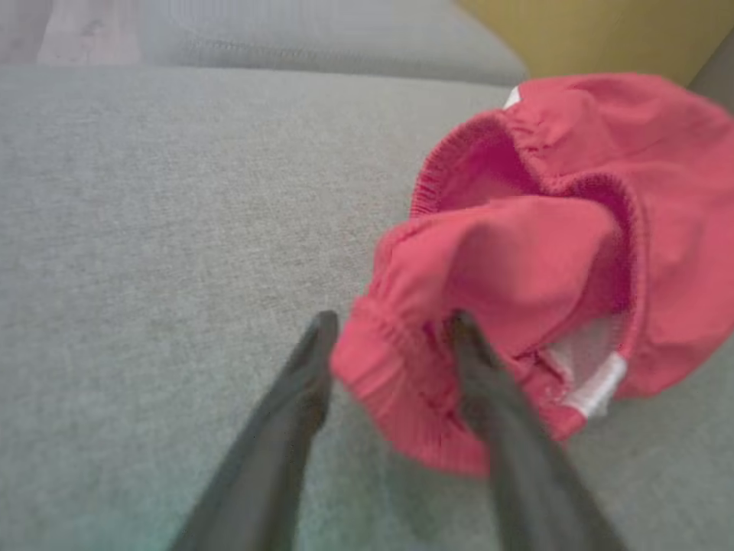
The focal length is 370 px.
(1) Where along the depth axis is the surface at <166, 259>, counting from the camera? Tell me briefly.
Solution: 13.8 centimeters, roughly.
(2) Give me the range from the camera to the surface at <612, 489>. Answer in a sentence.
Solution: The surface at <612, 489> sits about 12.2 centimeters away.
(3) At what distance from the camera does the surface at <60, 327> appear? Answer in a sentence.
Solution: The depth is 11.3 centimeters.
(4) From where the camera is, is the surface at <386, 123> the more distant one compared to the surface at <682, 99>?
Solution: Yes
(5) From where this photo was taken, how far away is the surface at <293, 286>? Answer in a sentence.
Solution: That's 14.2 centimeters.
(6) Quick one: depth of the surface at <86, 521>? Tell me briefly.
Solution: Depth: 8.5 centimeters.
